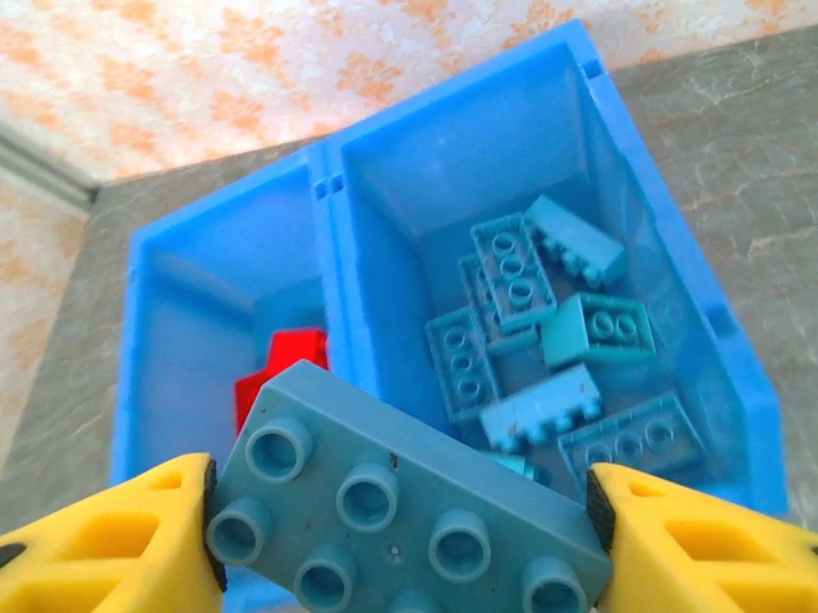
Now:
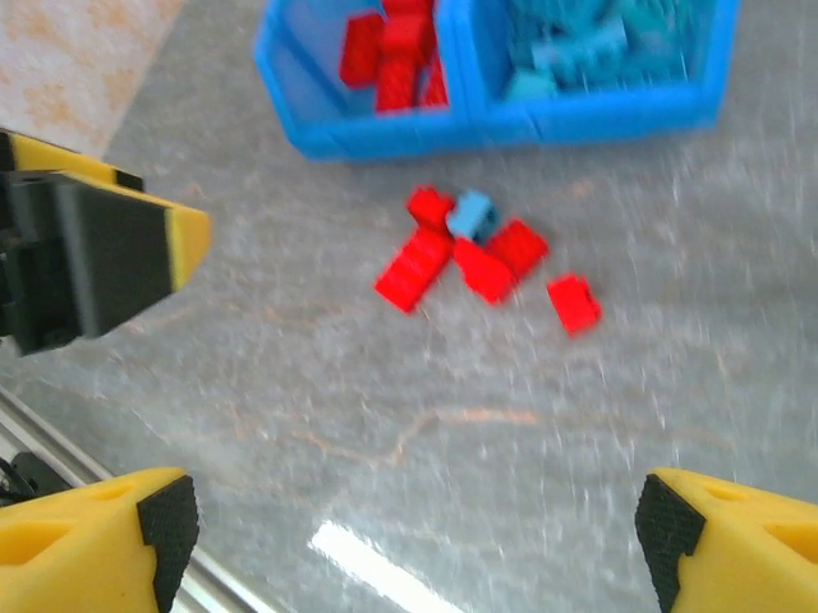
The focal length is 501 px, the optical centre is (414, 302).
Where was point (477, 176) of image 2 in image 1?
hidden
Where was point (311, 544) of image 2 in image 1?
out of view
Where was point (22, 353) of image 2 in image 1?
out of view
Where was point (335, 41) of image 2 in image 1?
[224, 427]
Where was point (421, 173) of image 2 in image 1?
hidden
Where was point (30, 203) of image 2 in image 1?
out of view
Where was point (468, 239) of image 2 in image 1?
out of view
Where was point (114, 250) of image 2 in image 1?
out of view
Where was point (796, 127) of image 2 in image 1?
out of view
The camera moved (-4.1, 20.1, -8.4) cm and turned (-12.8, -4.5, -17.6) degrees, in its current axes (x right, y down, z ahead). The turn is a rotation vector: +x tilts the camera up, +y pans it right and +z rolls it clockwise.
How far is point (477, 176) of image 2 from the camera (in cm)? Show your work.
In image 1: hidden, so can't triangulate
Depth ~ 39.4 cm
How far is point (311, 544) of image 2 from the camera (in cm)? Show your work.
In image 1: out of view, so can't triangulate
Depth ~ 36.0 cm
